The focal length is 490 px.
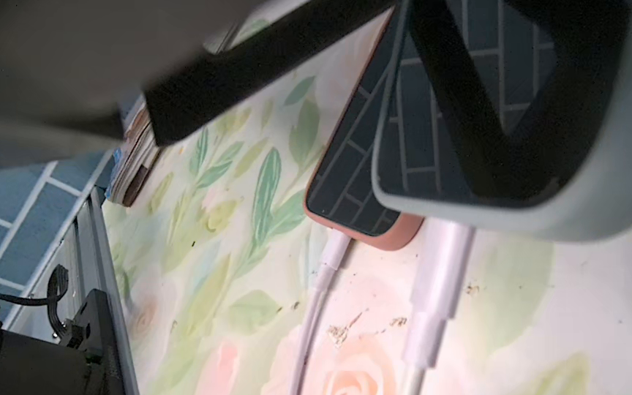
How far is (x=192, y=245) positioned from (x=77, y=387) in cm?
10.6

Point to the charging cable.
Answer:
(429,306)

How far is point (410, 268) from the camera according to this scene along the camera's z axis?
181 mm

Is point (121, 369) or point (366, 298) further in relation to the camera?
point (121, 369)

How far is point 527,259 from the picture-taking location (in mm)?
146

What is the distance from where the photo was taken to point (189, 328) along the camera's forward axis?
0.289 meters

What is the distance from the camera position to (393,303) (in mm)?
180

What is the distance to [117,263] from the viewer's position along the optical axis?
427mm

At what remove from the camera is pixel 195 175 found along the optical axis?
0.383 meters

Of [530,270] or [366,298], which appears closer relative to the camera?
[530,270]

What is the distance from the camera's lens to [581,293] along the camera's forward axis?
0.129m

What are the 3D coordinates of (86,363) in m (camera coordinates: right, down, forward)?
(-0.144, 0.100, 0.326)

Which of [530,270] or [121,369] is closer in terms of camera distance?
[530,270]

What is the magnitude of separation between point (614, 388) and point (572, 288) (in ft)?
0.092

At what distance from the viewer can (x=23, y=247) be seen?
23.00 inches

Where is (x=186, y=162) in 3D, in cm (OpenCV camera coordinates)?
(-9.8, -2.3, 40.8)

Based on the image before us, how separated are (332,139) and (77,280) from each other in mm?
349

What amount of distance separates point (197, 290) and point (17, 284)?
1.292ft
